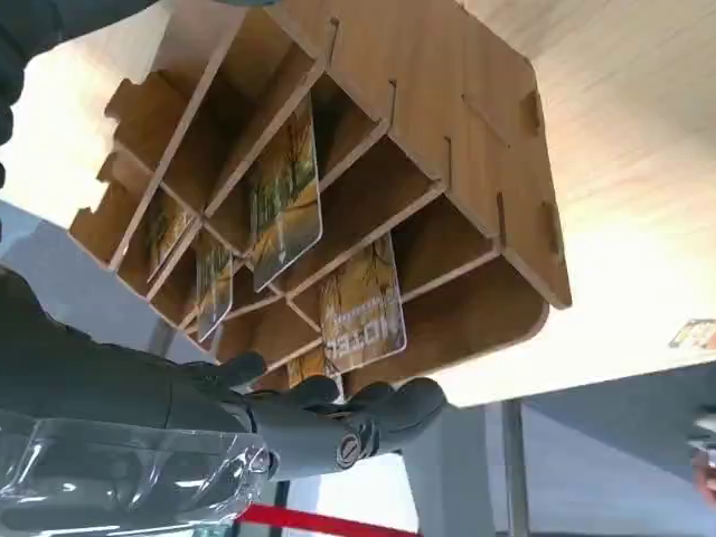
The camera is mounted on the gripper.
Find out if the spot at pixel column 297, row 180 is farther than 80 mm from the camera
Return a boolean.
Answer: true
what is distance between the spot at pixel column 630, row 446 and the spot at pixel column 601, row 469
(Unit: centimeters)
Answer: 61.2 cm
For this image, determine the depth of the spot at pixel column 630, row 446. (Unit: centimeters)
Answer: 315.7 cm
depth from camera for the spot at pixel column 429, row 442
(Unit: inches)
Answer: 54.4 in
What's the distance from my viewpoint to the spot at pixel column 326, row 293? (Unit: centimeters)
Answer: 22.1 cm
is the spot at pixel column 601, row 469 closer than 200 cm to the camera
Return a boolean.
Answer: false
